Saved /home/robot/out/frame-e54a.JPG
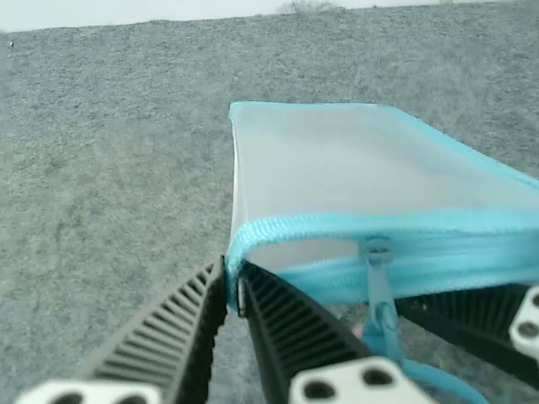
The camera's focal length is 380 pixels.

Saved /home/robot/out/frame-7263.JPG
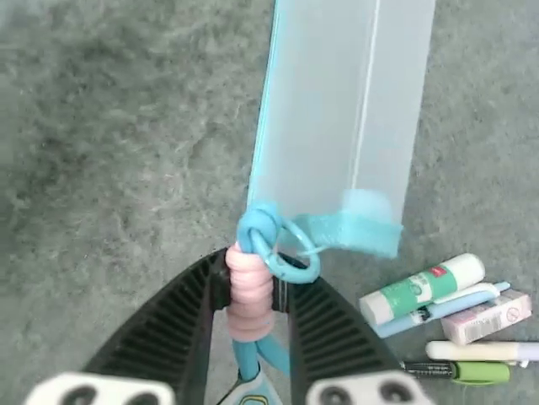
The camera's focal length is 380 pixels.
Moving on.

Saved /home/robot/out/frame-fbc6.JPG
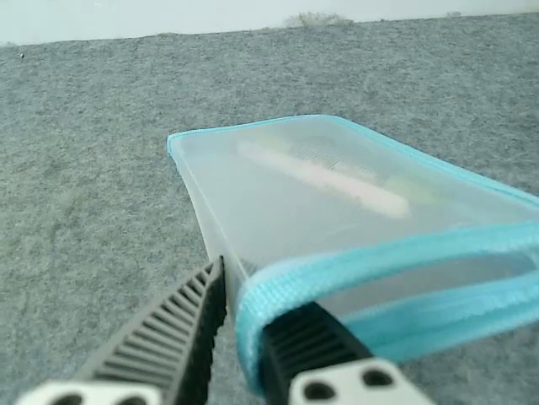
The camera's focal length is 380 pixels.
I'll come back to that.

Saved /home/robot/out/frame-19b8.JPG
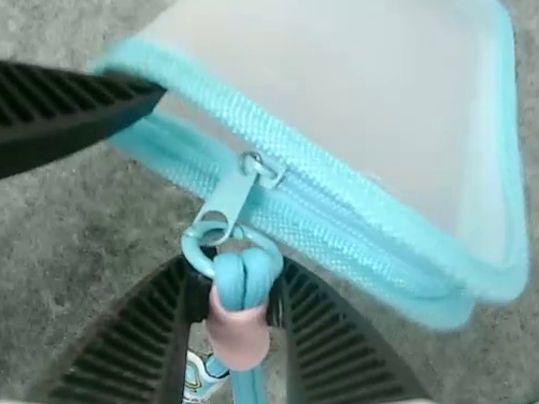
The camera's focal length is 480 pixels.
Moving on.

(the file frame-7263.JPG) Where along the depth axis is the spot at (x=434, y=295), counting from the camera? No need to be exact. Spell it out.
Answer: twenty-four centimetres
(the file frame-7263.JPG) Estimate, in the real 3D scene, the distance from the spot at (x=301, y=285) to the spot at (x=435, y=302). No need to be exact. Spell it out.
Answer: seventeen centimetres
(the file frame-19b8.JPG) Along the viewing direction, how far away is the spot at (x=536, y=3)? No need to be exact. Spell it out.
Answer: twenty-seven centimetres
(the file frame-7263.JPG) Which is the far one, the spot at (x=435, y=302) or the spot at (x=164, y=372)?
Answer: the spot at (x=435, y=302)
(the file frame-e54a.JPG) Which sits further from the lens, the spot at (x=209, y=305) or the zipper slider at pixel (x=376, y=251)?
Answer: the zipper slider at pixel (x=376, y=251)
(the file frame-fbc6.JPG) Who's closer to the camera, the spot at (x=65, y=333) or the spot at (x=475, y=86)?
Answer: the spot at (x=65, y=333)
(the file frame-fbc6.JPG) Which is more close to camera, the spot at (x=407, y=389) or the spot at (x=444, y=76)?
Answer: the spot at (x=407, y=389)
